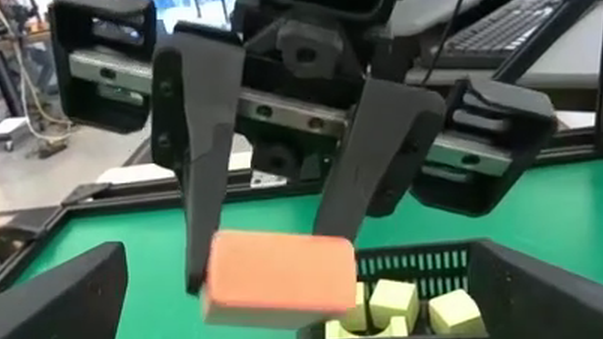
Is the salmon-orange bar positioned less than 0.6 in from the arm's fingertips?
nope
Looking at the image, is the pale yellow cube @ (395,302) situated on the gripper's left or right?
right
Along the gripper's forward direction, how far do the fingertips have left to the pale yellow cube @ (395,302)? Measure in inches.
approximately 9.6 in
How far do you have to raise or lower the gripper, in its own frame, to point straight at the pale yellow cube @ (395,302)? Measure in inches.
down: 6.7 in
